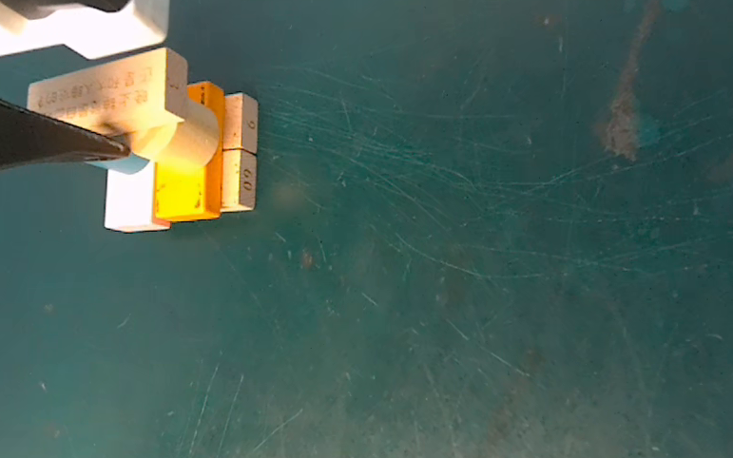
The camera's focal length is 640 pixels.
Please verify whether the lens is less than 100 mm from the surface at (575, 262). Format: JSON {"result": false}
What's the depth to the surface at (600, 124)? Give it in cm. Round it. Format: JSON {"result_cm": 24}
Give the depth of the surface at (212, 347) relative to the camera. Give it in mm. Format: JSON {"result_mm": 299}
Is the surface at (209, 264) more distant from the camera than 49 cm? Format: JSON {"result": false}
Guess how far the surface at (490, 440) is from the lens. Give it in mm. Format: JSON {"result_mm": 245}
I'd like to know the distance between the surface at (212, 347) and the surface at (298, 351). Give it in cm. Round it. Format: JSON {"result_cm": 5}
